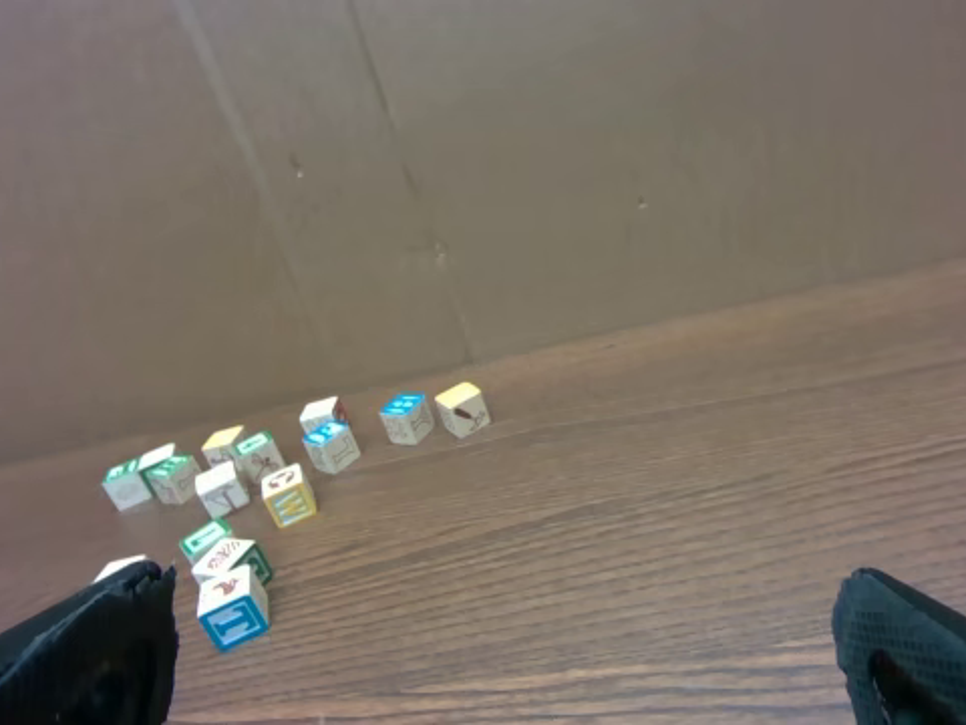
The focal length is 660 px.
Tell me the sideways offset of the ball cube near (405,413) relative to the end effector. Use inches. Count right as positive.
Answer:
-3.8
Give the depth of the ball cube near (405,413) relative to the camera. Use inches.
Answer:
20.7
